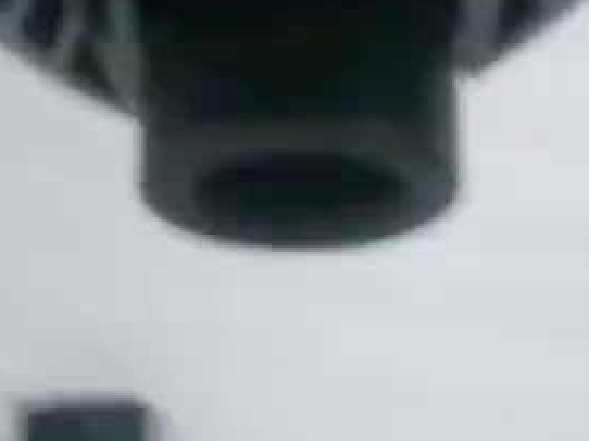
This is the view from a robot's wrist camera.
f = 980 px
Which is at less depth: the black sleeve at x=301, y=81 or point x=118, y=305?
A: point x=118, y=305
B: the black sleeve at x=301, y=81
B
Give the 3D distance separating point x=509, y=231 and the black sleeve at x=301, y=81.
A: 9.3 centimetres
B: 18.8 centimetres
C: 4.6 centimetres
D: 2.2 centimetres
B
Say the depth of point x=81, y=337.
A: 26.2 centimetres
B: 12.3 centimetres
A
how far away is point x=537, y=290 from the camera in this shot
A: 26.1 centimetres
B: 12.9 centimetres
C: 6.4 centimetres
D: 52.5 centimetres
A
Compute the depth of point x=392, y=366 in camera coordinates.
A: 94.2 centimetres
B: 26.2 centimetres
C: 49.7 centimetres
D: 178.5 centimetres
B
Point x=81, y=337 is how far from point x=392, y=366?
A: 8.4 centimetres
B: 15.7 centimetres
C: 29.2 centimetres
A
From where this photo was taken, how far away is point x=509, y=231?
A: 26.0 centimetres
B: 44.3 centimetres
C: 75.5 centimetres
A
